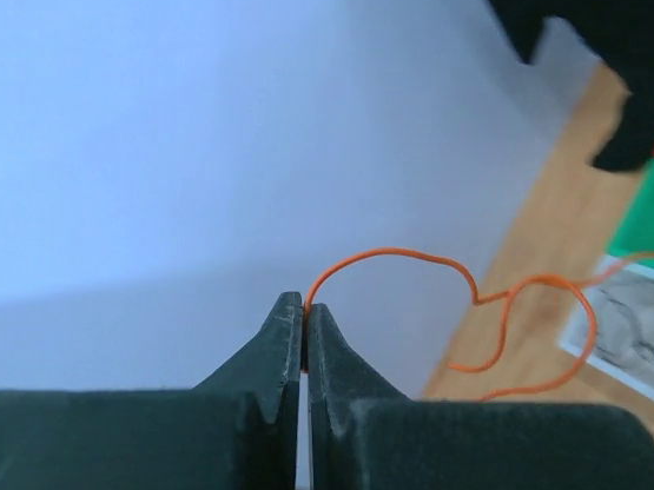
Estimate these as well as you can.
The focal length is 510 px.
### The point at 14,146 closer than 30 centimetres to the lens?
no

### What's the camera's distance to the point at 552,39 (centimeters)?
around 80.1 centimetres

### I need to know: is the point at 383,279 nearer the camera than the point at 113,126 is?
no

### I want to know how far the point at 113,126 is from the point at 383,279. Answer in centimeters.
around 45.0 centimetres

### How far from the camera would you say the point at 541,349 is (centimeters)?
around 71.3 centimetres

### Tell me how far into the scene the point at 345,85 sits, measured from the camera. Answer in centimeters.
around 71.5 centimetres

